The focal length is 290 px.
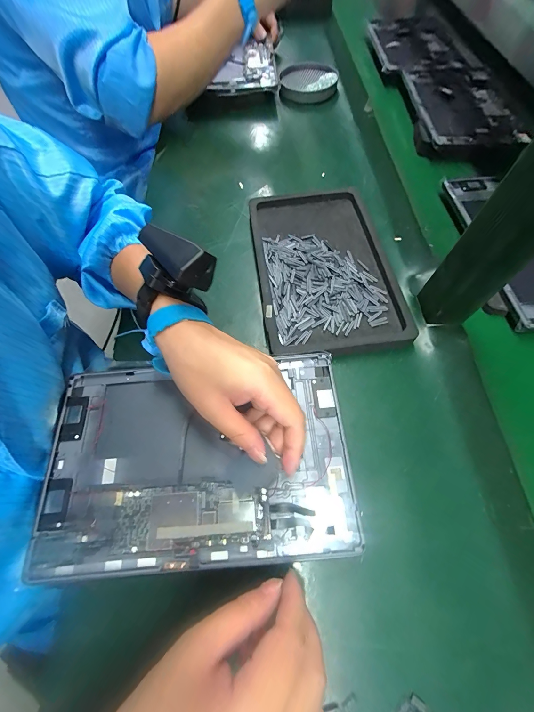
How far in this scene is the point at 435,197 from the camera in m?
0.433

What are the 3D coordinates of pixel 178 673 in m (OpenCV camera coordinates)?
(-0.043, 0.152, 0.139)

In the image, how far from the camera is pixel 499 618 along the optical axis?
0.215 metres

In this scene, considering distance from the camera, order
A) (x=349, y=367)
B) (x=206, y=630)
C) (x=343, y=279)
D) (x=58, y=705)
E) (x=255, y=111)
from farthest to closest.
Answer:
(x=255, y=111), (x=343, y=279), (x=349, y=367), (x=58, y=705), (x=206, y=630)

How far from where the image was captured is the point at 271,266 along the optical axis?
13.99 inches

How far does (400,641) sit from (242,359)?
0.238 meters

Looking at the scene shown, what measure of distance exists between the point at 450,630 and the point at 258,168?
2.371ft

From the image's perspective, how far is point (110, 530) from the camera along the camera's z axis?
0.752ft

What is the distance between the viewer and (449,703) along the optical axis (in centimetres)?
19.8

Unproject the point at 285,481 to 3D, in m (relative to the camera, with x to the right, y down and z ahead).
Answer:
(0.015, 0.104, 0.241)

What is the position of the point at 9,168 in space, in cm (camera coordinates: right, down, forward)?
(-19.8, -14.4, 22.2)

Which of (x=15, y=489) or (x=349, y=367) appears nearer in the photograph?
(x=15, y=489)

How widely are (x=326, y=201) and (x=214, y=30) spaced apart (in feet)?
1.159

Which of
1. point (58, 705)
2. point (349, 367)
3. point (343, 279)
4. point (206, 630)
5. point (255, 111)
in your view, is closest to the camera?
point (206, 630)

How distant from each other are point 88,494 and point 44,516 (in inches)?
1.31

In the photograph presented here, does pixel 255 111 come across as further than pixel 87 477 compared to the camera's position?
Yes

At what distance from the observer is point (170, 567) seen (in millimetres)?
215

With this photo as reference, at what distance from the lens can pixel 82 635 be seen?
216 millimetres

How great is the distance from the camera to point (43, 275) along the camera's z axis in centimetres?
24.4

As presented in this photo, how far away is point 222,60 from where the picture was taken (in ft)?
1.647

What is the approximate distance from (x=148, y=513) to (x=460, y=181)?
58.3 centimetres

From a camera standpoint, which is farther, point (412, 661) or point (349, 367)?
point (349, 367)

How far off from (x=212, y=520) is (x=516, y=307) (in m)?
0.392
